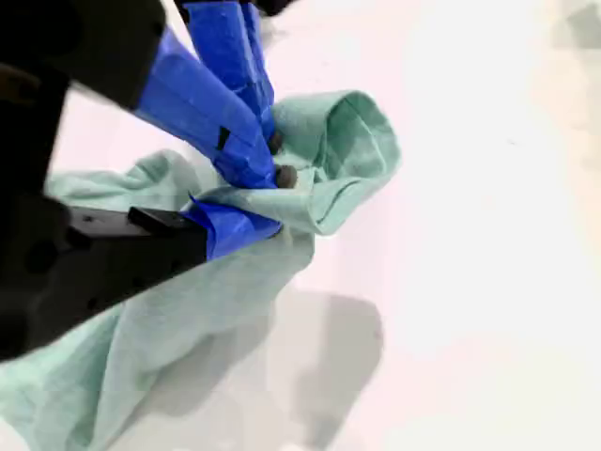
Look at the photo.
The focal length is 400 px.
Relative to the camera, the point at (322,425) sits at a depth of 0.174 metres.
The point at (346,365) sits 0.187 metres from the camera.
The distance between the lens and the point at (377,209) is 0.239 metres.
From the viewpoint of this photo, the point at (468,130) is 0.268 metres away.
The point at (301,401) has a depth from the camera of 0.181 metres.
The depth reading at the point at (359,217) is 0.237 metres.
